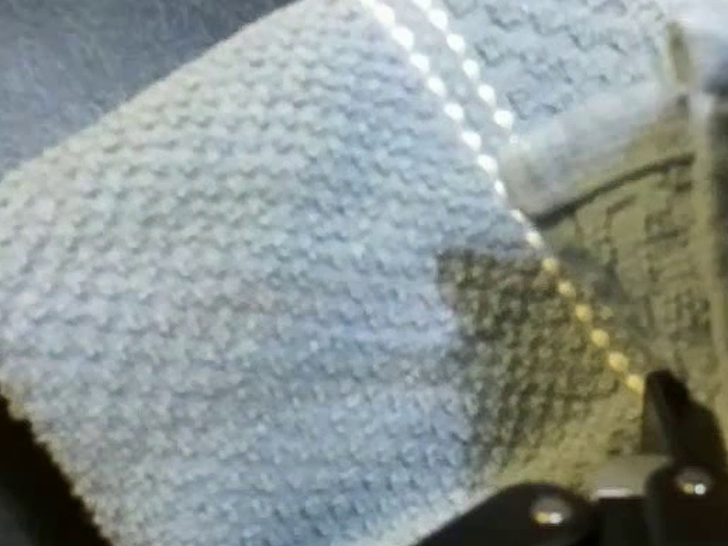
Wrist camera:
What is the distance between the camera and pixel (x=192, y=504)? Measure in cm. 18.5 cm
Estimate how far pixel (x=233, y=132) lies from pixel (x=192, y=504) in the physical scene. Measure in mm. 65 mm
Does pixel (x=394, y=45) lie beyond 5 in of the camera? yes
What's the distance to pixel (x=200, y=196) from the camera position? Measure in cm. 18.4 cm
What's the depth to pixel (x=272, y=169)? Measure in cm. 18.3 cm
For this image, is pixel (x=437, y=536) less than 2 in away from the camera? no
